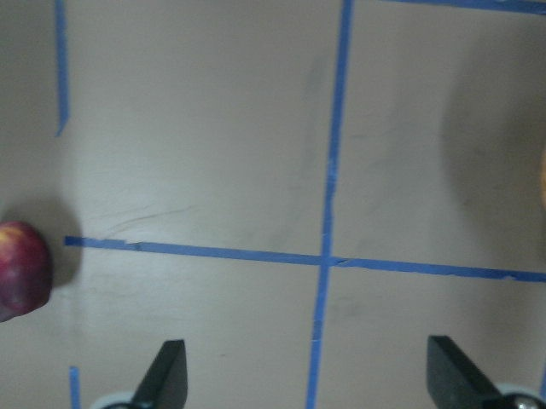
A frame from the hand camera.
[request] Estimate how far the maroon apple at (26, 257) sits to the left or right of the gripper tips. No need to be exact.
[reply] 0.23 m left
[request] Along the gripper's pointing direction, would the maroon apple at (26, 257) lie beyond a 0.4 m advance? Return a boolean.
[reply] False
